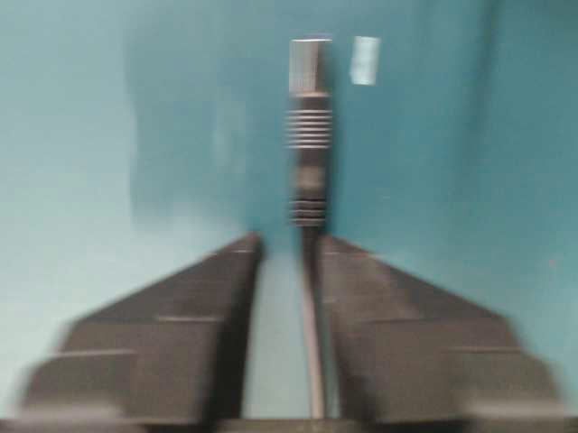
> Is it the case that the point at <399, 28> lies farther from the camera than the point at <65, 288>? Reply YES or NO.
NO
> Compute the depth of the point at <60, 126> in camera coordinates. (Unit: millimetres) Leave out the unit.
149
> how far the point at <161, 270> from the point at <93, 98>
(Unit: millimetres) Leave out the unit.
49
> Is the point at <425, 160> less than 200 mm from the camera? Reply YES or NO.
YES
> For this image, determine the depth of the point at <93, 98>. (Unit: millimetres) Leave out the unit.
146
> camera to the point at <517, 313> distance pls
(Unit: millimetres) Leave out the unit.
167
